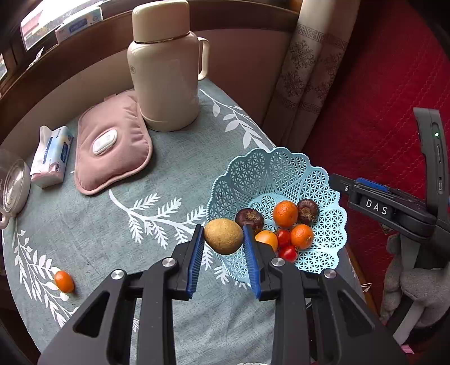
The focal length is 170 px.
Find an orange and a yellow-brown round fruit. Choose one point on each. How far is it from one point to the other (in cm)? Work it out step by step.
Orange: at (285, 214), depth ≈ 23.2 cm
Yellow-brown round fruit: at (224, 235), depth ≈ 11.0 cm
Difference in the image plane ≈ 8.7 cm
Depth difference = 23.2 - 11.0 = 12.2 cm
Distance = √(difference in the image plane² + depth difference²) = √(8.7² + 12.2²) = 15.0 cm
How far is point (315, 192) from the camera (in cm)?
26.3
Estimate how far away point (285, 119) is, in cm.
85.3
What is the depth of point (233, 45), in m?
0.465
